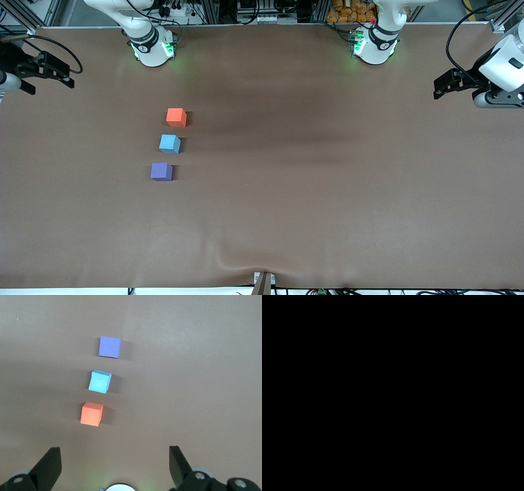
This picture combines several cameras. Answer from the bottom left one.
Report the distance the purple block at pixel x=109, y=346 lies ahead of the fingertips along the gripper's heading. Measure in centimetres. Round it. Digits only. 43
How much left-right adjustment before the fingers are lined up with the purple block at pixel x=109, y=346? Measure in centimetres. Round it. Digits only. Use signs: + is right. -4
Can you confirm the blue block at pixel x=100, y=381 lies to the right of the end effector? nope
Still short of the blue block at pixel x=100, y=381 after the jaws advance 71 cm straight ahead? nope
